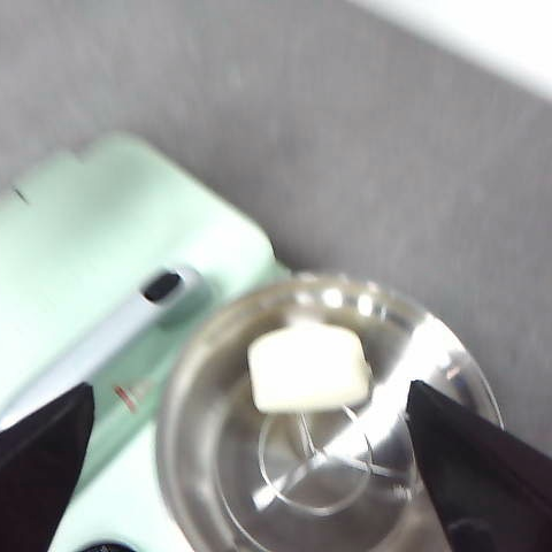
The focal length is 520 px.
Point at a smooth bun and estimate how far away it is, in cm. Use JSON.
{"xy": [309, 366], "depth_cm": 25.8}
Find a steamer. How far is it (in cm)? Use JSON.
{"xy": [332, 437], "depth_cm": 28.0}
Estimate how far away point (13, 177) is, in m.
0.480
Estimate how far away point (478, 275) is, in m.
0.435
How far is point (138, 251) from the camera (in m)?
0.334
